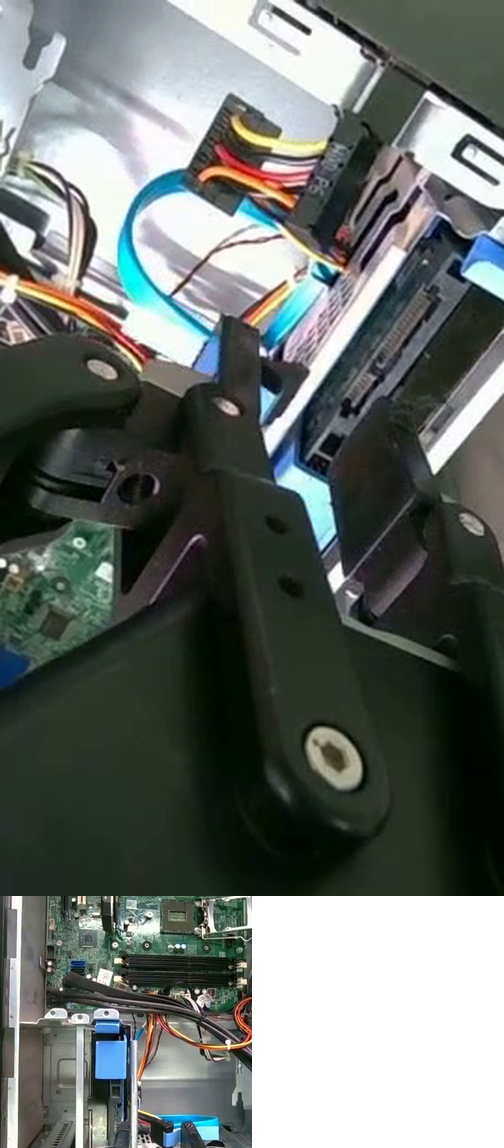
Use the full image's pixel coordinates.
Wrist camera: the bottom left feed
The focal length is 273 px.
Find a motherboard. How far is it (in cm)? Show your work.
Pixel: (181, 926)
Edges: (46, 931), (233, 934)
Size in pixels = √((233 - 46)² + (934 - 931)²) = 187 px
Actual size ≈ 22.9 cm
Depth = focal length · actual size / size in pixels = 273 · 22.9 / 187 = 33.4 cm
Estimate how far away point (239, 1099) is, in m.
0.30
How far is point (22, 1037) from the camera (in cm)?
25.3
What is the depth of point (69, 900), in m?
0.32
